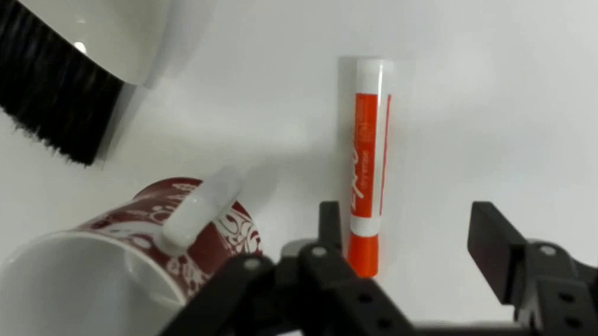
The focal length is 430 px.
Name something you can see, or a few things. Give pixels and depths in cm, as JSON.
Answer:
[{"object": "marker", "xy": [368, 154], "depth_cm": 21.8}, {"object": "mug", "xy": [103, 272], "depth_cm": 24.1}]

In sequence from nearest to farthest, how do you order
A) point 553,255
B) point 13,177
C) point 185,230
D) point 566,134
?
point 553,255
point 185,230
point 566,134
point 13,177

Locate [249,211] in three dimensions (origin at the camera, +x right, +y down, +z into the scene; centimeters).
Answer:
(-2.9, 2.6, 25.1)

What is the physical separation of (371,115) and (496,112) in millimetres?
64

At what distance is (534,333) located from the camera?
89 mm

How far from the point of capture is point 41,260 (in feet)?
0.588

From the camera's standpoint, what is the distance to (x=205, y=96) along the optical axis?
240 millimetres

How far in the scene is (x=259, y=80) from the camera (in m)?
0.232

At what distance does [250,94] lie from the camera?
0.235m

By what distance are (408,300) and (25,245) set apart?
191 mm

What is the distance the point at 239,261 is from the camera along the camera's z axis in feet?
0.384

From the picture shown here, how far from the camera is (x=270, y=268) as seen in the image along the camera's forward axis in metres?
0.117

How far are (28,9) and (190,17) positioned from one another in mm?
81

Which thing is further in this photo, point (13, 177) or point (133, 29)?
point (13, 177)

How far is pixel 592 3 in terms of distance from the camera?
0.642 ft

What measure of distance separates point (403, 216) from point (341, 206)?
0.035 metres

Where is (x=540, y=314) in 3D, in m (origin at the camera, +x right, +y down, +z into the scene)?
(0.050, 0.031, 0.087)

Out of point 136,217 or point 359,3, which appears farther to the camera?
point 359,3
